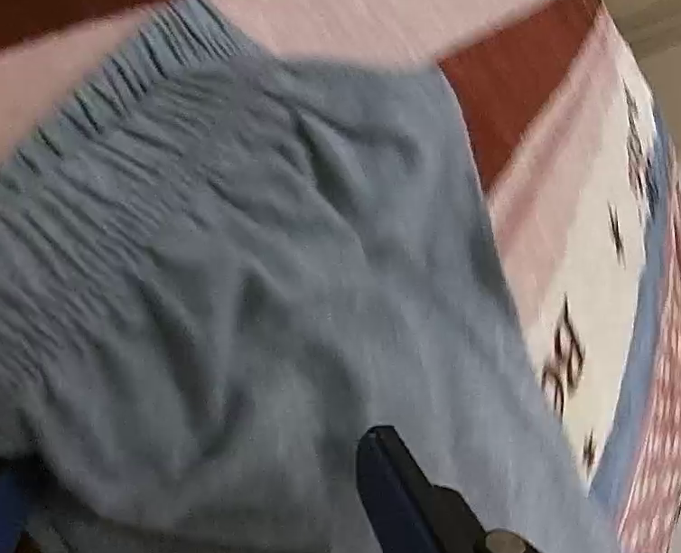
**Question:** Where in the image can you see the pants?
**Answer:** (228, 258)

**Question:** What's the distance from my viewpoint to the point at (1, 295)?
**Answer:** 102 mm.

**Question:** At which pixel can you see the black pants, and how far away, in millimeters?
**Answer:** Black pants not visible.

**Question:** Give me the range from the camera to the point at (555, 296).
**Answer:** 338 mm.

